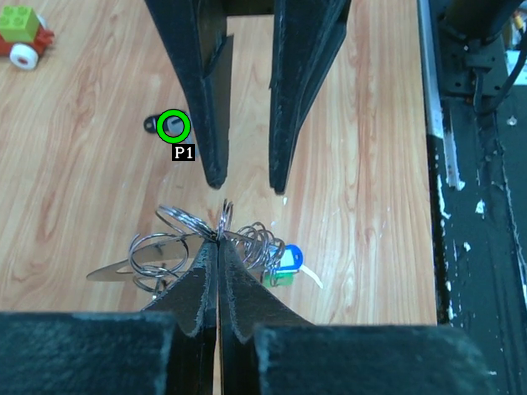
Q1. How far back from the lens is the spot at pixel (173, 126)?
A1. 379 mm.

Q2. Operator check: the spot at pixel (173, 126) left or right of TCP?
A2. Left.

